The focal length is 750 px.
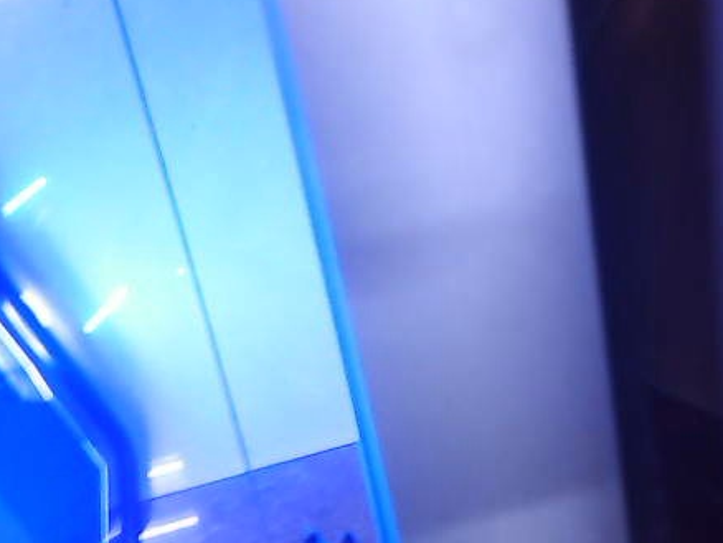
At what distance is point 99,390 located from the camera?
746 mm

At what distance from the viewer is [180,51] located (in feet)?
2.20

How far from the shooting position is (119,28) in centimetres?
66.0

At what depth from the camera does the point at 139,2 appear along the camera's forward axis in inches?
25.87

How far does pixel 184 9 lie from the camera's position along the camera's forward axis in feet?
2.17

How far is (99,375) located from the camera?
742mm
